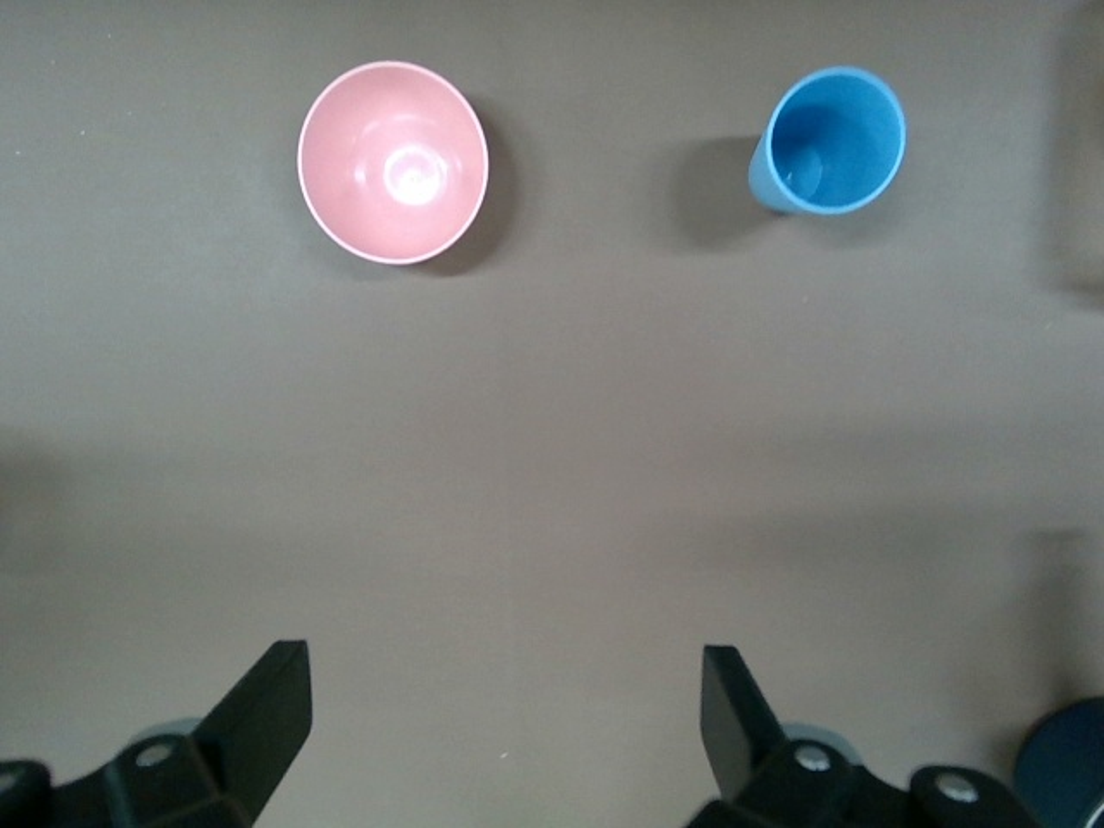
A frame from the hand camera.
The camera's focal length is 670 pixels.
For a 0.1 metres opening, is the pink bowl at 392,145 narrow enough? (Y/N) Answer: N
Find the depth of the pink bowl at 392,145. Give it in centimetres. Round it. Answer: 50
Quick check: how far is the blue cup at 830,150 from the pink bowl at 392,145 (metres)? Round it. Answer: 0.32
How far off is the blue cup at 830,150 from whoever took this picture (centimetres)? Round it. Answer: 48
